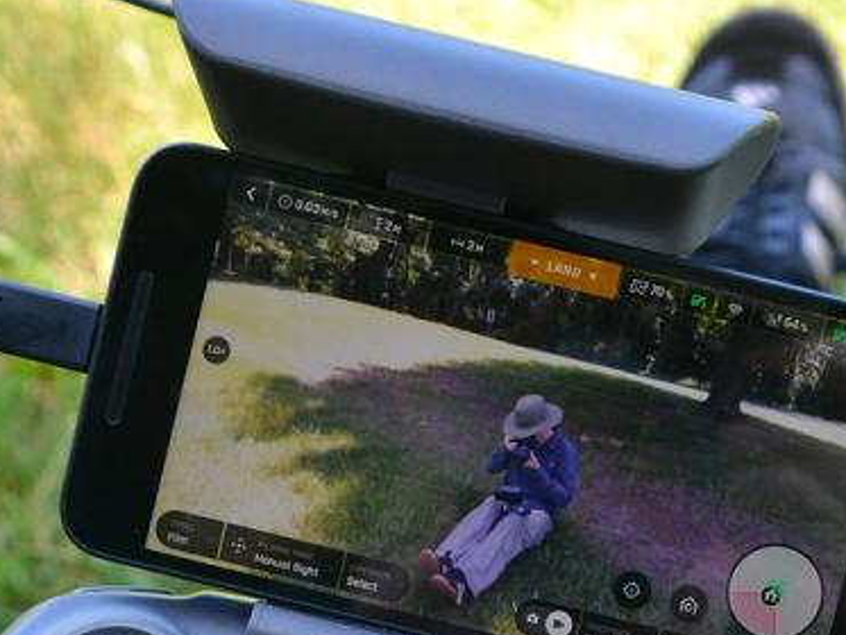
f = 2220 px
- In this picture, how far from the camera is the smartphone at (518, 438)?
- About 44.5cm
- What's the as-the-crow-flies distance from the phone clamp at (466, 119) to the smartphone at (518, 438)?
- About 7.5cm
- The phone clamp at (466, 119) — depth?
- About 39.4cm
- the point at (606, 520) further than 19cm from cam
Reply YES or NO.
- YES
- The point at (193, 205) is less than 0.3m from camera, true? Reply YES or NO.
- NO
